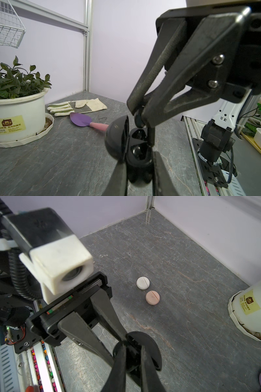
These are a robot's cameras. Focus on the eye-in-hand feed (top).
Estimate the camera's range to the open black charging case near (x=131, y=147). About 8.4 centimetres
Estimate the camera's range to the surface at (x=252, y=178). About 35.7 centimetres
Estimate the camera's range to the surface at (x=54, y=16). About 51.7 centimetres
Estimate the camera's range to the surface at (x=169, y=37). About 8.3 centimetres
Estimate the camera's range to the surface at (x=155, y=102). About 6.9 centimetres
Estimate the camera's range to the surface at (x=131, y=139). About 9.0 centimetres
